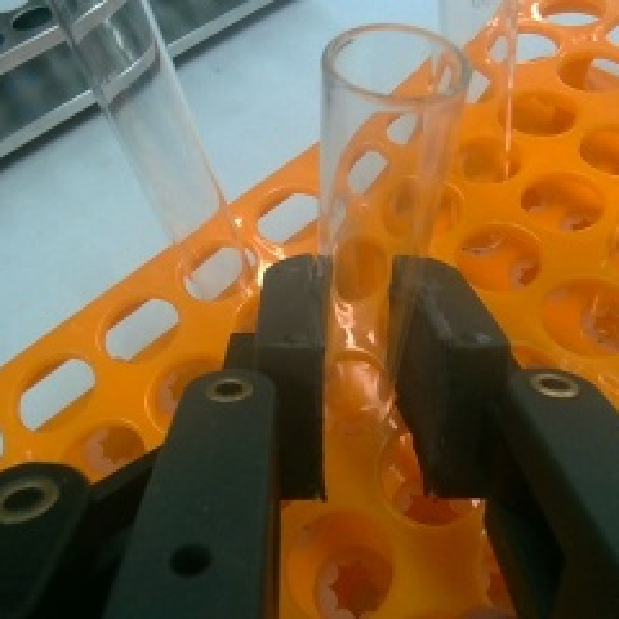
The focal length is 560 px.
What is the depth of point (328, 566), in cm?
9.8
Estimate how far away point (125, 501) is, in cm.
7.0
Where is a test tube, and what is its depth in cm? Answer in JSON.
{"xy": [109, 27], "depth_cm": 8.6}
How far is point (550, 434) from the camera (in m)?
0.064
